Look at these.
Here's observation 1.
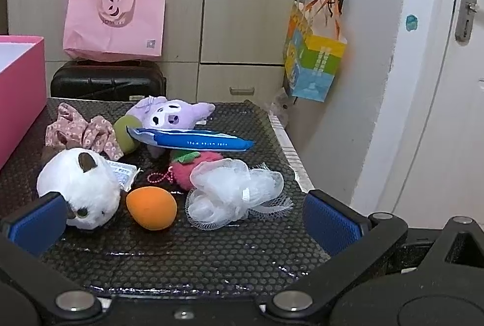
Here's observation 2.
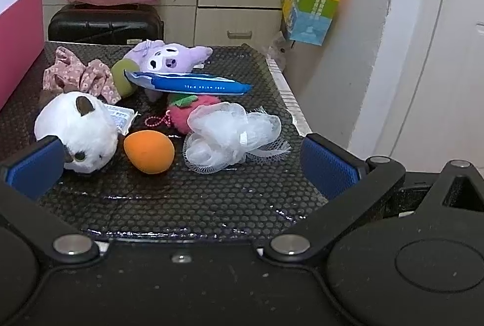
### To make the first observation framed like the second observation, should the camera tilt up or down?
down

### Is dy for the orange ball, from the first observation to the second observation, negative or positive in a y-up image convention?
positive

